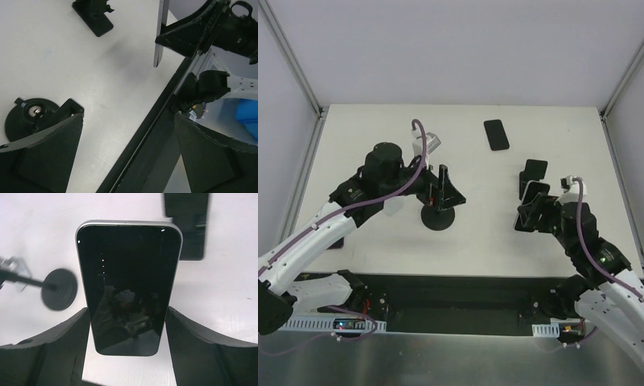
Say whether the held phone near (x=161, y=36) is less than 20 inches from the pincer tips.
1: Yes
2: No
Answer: 1
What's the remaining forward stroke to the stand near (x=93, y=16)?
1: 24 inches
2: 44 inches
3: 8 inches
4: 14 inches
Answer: 4
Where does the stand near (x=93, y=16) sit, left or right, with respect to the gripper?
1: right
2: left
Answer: 2
